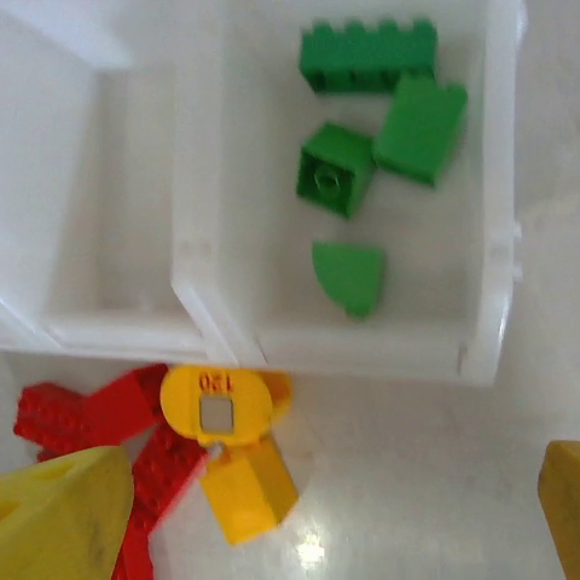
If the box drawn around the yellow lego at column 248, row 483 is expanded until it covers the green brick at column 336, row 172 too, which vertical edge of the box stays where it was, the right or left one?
left
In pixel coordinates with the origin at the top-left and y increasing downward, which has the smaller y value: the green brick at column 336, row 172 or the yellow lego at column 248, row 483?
the green brick
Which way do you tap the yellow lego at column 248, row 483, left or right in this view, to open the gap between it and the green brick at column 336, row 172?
left
